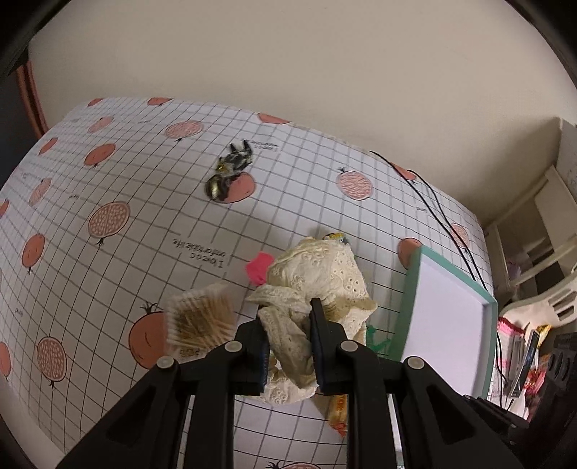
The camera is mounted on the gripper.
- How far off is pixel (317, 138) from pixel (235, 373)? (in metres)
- 0.417 m
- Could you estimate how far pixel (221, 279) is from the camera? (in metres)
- 0.233 m
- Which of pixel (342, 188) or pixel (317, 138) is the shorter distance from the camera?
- pixel (342, 188)
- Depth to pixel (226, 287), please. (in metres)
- 0.228 m
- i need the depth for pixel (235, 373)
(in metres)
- 0.069 m
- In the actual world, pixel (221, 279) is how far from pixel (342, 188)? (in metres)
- 0.228 m
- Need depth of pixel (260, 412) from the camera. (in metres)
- 0.176 m
